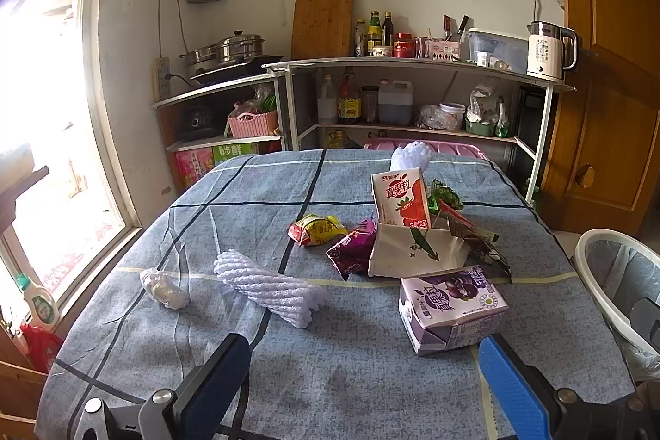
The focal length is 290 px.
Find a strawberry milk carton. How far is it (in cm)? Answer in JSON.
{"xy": [398, 192], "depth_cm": 26.9}
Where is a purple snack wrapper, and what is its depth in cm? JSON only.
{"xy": [349, 254], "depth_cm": 25.4}
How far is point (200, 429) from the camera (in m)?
0.061
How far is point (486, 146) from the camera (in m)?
1.300
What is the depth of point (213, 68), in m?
0.904
